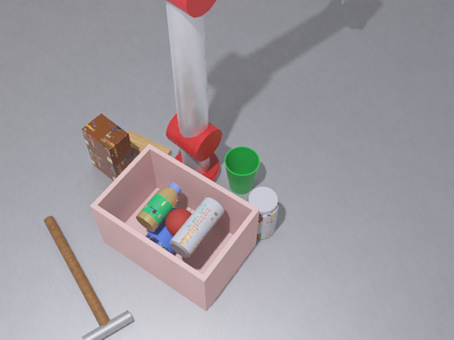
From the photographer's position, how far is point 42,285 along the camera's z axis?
133.6 cm

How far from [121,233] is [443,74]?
1.039 metres

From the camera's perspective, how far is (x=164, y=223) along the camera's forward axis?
1.338 metres

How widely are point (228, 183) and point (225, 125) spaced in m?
0.185

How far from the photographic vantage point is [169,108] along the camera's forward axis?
162.2 centimetres

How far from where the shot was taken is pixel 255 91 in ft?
5.436

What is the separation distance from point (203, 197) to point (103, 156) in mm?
269

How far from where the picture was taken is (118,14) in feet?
5.988

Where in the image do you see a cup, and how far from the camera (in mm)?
(241, 166), 1472 mm

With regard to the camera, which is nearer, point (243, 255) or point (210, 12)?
point (243, 255)

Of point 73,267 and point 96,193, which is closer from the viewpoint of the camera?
point 73,267

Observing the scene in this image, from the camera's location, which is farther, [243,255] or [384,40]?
[384,40]

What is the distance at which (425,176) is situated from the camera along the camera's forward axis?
150.3cm

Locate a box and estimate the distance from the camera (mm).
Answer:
(108, 146), 1361 mm

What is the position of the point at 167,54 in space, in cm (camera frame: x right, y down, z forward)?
(-17.4, -34.1, 173.3)

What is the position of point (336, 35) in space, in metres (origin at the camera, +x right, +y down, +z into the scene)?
(0.331, -0.408, 1.781)

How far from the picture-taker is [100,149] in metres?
1.390

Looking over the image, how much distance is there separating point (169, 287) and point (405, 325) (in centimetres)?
52.7

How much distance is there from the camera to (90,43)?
1756 mm
